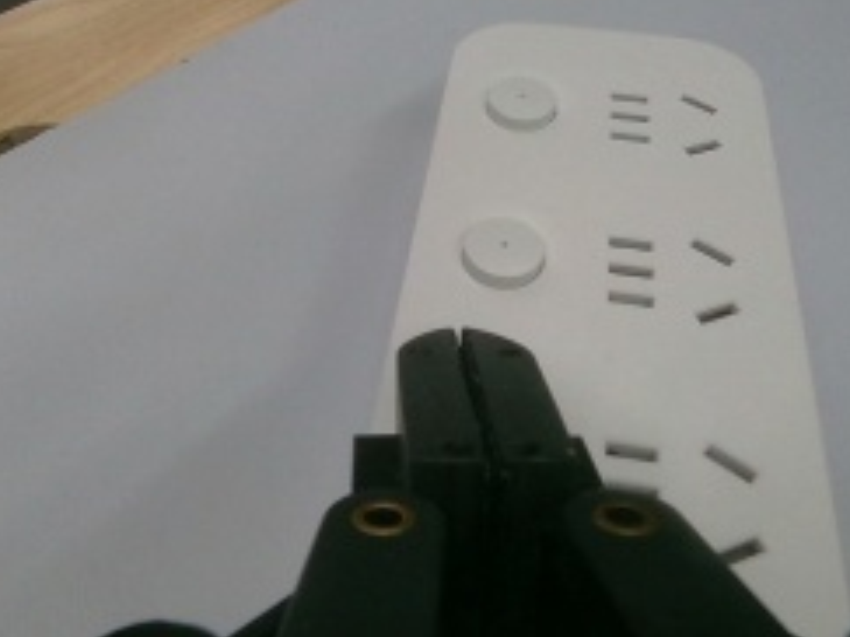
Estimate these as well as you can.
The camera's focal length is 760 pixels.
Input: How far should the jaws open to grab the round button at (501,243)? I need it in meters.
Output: 0.014 m
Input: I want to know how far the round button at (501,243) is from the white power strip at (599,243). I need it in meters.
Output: 0.018 m
